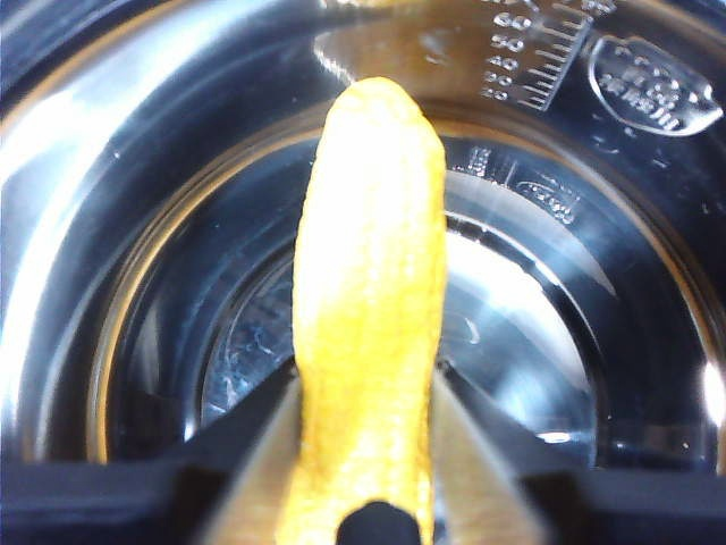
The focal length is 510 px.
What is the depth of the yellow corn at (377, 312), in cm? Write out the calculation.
True span ≈ 3.3 cm
Edge pixels: (293, 309), (441, 316)
Span in the image = √((441 − 293)² + (316 − 309)²) = 148 px
Depth = focal length × true span / span in the image = 510 × 3.3 / 148 = 11.4 cm
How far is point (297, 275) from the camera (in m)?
0.113
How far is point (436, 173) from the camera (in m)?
0.112
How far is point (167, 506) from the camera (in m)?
0.056
